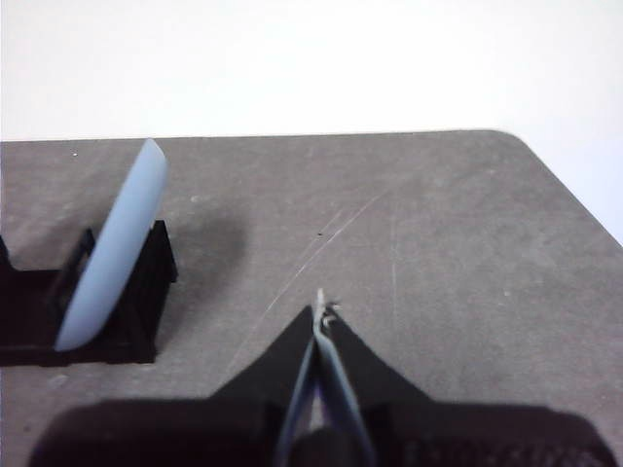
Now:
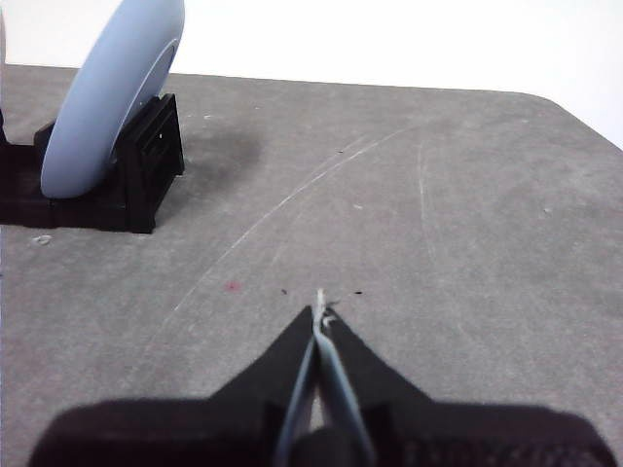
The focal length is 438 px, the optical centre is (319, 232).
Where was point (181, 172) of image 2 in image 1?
[175, 279]
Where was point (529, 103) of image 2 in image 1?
[497, 145]
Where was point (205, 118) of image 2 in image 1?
[192, 200]
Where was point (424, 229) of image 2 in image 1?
[396, 329]
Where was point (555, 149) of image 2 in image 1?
[518, 209]
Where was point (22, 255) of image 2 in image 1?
[45, 402]
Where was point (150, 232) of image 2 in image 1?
[152, 360]
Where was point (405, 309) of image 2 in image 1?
hidden
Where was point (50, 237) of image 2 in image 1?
[65, 377]
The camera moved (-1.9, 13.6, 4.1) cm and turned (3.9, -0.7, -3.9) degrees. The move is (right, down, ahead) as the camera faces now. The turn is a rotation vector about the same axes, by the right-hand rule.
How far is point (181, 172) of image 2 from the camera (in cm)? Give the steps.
Same point in image 1: (175, 279)
Lens distortion: small
Without the rotation = (175, 279) rotated by (-3.9, 0.7, 3.9) degrees = (176, 299)
Disparity in y = 299 - 172 = 127 px
Pixels from centre = 299 - 232 = 67 px
Depth = (focal length * move down - pixels from centre * move ahead) / disparity = (438 * 13.6 - 67 * 4.1) / 127 = (5956.8 - 274.7) / 127 = 5682.1 / 127 = 44.7 cm
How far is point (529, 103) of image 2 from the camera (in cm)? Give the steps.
Same point in image 1: (497, 145)
Lens distortion: small
Without the rotation = (497, 145) rotated by (-3.9, 0.7, 3.9) degrees = (506, 188)
Disparity in y = 188 - 103 = 85 px
Pixels from centre = 188 - 232 = -44 px
Depth = (focal length * move down - pixels from centre * move ahead) / disparity = (438 * 13.6 - (-44) * 4.1) / 85 = (5956.8 - (-180.4)) / 85 = 6137.2 / 85 = 72.2 cm
